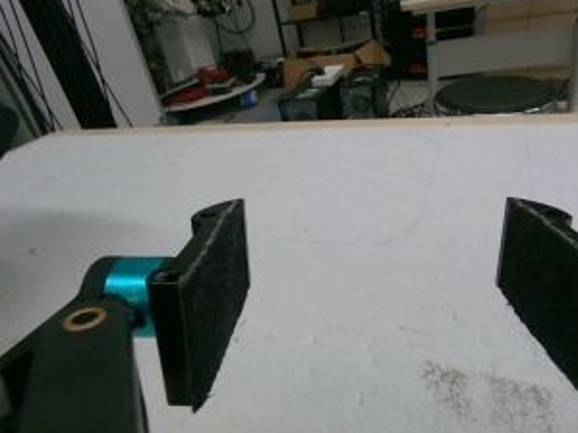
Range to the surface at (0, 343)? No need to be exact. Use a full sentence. The distance from the camera to the surface at (0, 343) comes out to 27 centimeters.
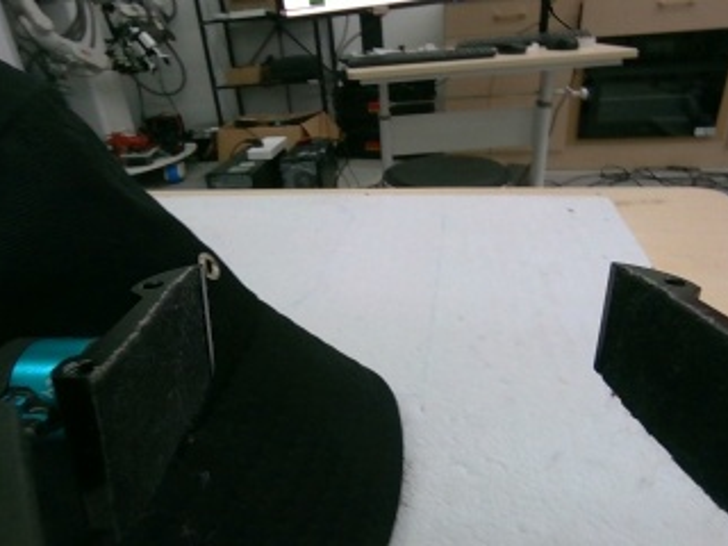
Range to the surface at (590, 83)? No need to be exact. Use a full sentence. The distance from the camera to the surface at (590, 83) comes out to 258 centimeters.
